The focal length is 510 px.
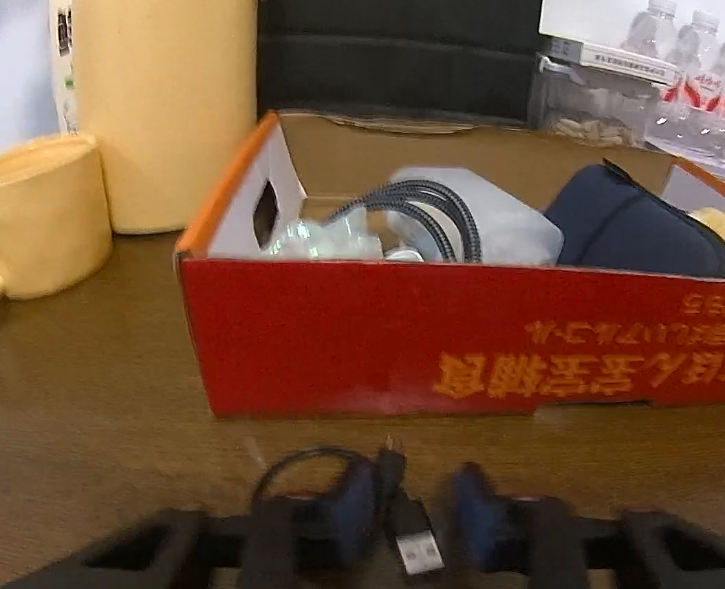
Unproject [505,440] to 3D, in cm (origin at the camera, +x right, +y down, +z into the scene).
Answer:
(5.5, 5.6, 18.8)

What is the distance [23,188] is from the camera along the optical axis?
0.241 m

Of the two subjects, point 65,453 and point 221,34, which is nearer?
point 65,453

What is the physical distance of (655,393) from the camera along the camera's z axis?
0.195 metres

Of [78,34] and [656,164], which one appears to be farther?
[656,164]

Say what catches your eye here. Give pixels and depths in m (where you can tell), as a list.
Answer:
- wooden counter [75,440]: 0.181 m
- red box [488,343]: 0.175 m
- short black USB cable [402,519]

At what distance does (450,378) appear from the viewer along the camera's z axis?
0.184 meters

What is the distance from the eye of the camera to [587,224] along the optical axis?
250mm

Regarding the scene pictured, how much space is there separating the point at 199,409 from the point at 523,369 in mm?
129

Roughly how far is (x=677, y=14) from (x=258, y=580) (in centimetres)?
66.9

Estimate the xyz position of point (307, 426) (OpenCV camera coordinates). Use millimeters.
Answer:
(-21, 50, 192)

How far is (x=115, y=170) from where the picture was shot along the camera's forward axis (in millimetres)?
314

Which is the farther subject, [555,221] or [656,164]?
[656,164]

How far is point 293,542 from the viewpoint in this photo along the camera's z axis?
0.083m

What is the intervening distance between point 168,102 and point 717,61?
58.7cm

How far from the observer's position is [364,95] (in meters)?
0.440

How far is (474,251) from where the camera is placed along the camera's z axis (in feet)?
0.742

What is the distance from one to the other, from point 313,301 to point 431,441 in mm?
71
